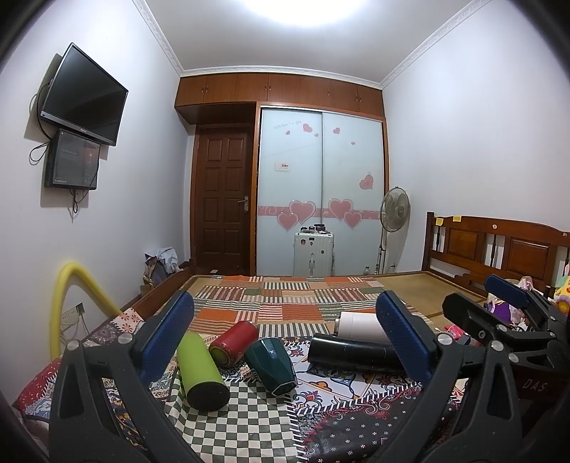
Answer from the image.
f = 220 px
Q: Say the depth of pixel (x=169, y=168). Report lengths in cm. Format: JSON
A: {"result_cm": 219.7}
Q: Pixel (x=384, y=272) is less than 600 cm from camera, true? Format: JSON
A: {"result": true}
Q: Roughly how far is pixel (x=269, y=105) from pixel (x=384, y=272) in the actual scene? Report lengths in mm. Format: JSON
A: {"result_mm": 2244}
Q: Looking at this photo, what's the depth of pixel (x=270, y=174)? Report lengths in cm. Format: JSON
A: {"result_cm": 225.8}
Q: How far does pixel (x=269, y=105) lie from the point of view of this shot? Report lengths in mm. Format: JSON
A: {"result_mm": 2126}
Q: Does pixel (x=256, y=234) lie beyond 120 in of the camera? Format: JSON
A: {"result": false}
